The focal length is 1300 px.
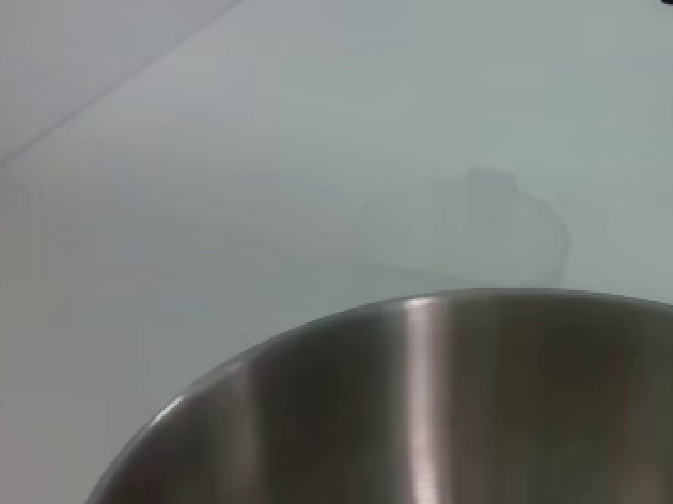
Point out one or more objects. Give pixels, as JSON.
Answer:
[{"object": "clear plastic cup", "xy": [460, 231]}]

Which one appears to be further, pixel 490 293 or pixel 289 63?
pixel 289 63

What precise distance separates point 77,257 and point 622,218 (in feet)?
0.765

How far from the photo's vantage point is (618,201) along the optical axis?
57.8 centimetres

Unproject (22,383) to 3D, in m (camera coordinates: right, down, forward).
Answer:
(-0.112, 0.047, 0.472)

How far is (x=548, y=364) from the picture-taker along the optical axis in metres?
0.367

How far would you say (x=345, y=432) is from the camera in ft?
1.180

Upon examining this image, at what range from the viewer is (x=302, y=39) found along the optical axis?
72.4cm

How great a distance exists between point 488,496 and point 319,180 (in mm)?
249

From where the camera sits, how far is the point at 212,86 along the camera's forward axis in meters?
0.675

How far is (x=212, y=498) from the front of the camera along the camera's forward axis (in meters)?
0.330

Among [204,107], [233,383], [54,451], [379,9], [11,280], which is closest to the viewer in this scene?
[233,383]

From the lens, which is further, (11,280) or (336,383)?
(11,280)

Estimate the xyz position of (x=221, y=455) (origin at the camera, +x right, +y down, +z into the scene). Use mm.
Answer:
(-30, 52, 333)

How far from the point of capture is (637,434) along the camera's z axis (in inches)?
14.31

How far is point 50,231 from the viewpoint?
0.557 meters

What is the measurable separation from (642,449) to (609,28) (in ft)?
1.381

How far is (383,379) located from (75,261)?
213 mm
